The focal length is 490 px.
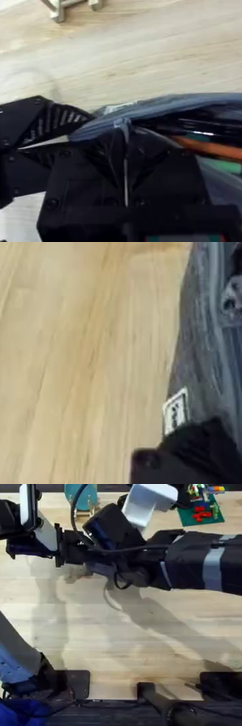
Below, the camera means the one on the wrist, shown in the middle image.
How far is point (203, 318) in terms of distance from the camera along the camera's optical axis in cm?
20.1

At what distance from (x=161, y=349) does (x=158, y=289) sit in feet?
0.173

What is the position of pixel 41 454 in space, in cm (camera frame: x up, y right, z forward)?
(-5.5, -4.8, 29.1)

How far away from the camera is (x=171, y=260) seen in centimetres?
36.3

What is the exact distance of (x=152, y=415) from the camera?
0.950ft

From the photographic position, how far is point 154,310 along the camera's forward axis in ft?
1.110

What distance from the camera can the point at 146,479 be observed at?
15.3cm

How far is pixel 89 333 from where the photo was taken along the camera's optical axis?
33.8 cm

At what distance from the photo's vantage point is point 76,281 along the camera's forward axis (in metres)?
0.371

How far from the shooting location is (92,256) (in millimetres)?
384

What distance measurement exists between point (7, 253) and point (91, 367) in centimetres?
14.6

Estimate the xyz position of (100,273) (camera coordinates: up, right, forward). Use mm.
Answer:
(66, -15, 370)

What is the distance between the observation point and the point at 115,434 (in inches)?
11.33

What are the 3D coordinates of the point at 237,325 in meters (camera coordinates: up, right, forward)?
(0.014, 0.045, 0.190)
